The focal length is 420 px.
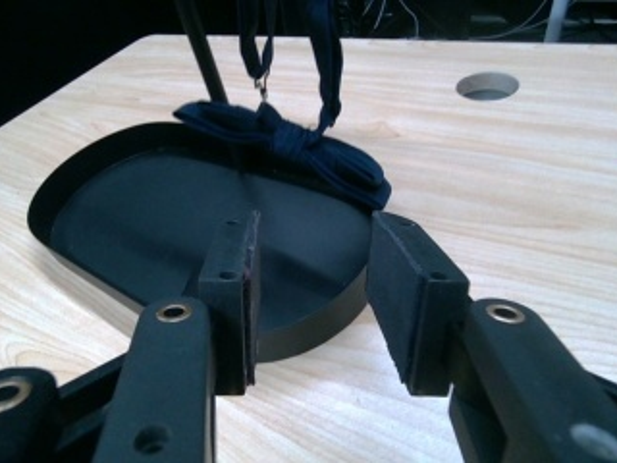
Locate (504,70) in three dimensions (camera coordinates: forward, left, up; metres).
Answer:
(0.386, -0.175, 0.145)

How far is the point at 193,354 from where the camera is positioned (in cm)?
5.9

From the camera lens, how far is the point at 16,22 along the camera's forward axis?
817 mm

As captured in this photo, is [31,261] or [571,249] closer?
[571,249]

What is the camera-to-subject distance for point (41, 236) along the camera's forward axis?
0.314m

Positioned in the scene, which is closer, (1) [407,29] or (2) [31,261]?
(2) [31,261]

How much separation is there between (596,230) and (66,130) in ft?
1.713

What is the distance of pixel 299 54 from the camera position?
495mm

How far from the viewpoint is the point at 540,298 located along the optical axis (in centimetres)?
22.4

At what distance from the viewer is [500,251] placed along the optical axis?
0.248 meters

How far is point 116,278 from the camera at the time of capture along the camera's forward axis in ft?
0.939

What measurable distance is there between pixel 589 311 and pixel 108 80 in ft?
1.965

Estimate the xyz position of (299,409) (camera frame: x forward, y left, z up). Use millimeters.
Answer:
(203, 5, -87)

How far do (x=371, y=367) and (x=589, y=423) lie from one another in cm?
16.9

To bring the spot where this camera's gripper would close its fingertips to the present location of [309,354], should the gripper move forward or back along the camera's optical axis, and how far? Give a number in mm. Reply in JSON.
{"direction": "forward", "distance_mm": 111}

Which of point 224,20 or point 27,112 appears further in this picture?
point 224,20

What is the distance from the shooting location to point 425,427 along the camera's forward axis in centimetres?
18.9

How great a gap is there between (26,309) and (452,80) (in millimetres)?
399

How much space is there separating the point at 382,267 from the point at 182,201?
26.8 centimetres

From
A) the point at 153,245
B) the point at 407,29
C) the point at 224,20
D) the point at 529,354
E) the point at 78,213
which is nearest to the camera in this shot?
the point at 529,354

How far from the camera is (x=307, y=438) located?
0.635ft

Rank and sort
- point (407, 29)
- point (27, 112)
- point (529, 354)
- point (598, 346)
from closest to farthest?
point (529, 354), point (598, 346), point (27, 112), point (407, 29)

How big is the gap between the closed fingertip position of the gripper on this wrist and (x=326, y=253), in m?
0.154

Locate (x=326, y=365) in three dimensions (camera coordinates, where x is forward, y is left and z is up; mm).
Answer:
(217, -9, -69)

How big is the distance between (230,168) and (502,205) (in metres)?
0.207

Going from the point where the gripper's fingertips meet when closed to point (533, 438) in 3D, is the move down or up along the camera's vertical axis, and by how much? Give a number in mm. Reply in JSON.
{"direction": "down", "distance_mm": 17}

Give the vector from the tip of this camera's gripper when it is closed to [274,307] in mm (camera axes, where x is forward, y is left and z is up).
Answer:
(132, 21, -38)
